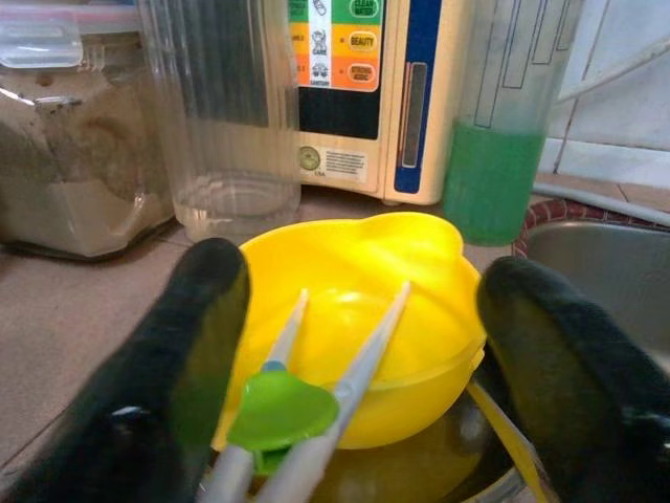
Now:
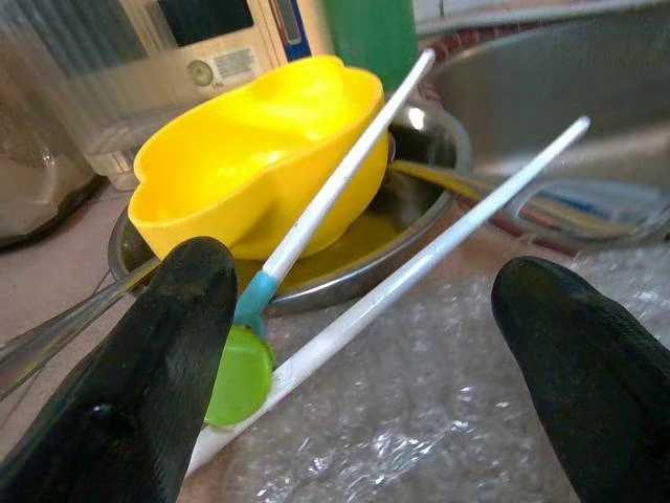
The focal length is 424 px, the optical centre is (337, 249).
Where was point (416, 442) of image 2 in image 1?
out of view
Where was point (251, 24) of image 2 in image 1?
[374, 138]
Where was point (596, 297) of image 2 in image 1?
on the gripper
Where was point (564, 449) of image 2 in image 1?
on the gripper
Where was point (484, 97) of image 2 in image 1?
[570, 271]
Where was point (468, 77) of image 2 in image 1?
[561, 247]
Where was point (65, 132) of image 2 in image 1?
[165, 174]
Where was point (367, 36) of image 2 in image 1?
[482, 189]
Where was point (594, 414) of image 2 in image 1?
on the gripper
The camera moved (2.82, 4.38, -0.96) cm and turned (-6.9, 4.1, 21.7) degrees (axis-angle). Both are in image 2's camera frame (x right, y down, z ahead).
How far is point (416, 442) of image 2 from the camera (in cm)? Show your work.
Match in image 1: out of view, so can't triangulate
Estimated depth: about 10.4 cm
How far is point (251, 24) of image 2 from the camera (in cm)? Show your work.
Match in image 1: (374, 138)
Lens distortion: small
With the camera's turn undone = (374, 138) rotated by (6.9, -4.1, -21.7) degrees = (290, 82)
Disparity in y = 82 - 24 = 58 px
Pixels from centre = 82 - 249 = -167 px
Depth = (focal length * move down - pixels from centre * move ahead) / disparity = (424 * 4.38 - (-167) * (-0.96)) / 58 = (1857.12 - 160.32) / 58 = 1696.8 / 58 = 29.3 cm
